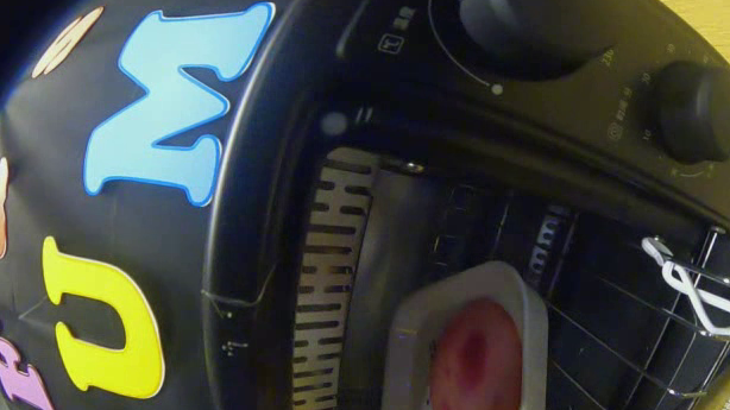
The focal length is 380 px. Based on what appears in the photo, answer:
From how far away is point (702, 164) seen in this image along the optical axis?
0.09 metres

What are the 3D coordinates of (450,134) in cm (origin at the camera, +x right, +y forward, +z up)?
(1.7, 7.9, 1.7)

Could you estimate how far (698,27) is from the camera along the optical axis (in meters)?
0.17

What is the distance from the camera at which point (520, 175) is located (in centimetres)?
8.4

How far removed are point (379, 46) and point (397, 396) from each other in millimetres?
205

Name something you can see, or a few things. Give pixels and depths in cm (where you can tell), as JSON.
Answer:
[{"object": "white wire hook", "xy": [703, 295]}, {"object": "wire rack", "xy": [618, 366]}, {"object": "black toaster oven", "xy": [596, 166], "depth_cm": 8.2}]

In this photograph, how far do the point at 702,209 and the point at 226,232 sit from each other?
0.14 m

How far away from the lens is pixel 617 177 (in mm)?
84

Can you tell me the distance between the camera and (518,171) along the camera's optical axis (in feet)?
0.27

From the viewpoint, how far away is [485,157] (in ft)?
0.27

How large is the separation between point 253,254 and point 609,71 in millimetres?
99

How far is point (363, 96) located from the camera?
0.08 m

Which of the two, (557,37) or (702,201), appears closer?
(557,37)

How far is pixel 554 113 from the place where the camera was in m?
0.08

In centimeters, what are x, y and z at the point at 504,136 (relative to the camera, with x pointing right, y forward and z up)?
(2.9, 7.9, 1.8)

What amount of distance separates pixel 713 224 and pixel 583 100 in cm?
7.9

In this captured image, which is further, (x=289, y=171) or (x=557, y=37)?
(x=289, y=171)
